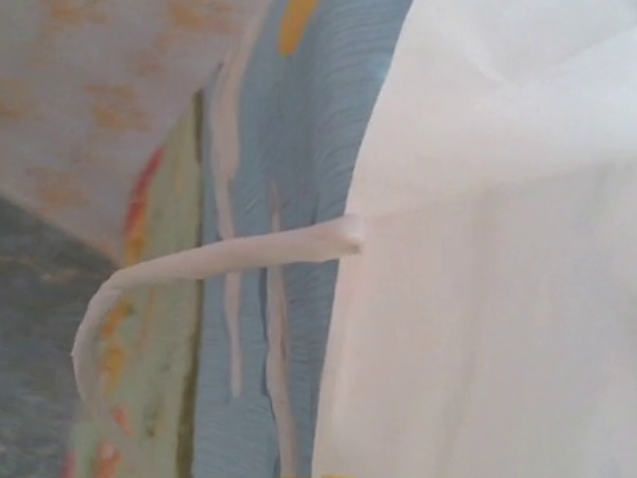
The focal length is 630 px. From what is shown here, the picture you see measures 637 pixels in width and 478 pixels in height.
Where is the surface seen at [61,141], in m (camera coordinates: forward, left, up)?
(0.557, 0.229, 0.087)

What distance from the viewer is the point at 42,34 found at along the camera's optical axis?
48.8 centimetres

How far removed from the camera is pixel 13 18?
48.2 centimetres

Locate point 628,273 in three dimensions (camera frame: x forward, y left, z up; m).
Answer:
(0.288, -0.142, -0.016)

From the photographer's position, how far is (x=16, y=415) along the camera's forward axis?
0.506 metres

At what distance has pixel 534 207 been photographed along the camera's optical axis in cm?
28.0

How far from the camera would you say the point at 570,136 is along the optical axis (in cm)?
27.7

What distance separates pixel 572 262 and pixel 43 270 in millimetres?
483

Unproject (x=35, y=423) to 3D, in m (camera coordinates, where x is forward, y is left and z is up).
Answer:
(0.514, 0.239, -0.155)

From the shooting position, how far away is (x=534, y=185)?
28.1cm

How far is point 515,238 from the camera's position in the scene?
0.907 ft

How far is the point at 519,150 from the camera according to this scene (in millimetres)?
271

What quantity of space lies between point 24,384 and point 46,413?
3.1cm

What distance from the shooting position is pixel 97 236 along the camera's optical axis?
634mm
